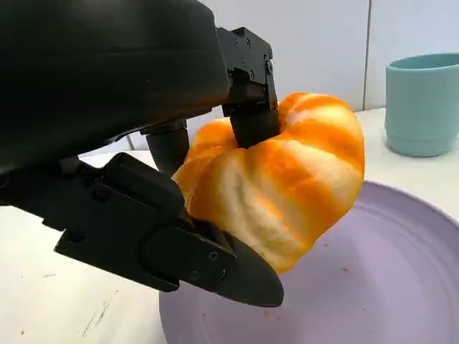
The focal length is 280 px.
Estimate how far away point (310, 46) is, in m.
0.41
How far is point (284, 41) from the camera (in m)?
0.41
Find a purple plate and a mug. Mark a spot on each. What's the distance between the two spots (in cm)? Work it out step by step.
Purple plate: at (376, 281), depth ≈ 18.6 cm
Mug: at (421, 82), depth ≈ 27.1 cm
Difference in the image plane ≈ 18.3 cm
Depth difference = 27.1 − 18.6 = 8.5 cm
Straight-line distance = √(difference in the image plane² + depth difference²) = √(18.3² + 8.5²) = 20.2 cm
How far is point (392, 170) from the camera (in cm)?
30.5
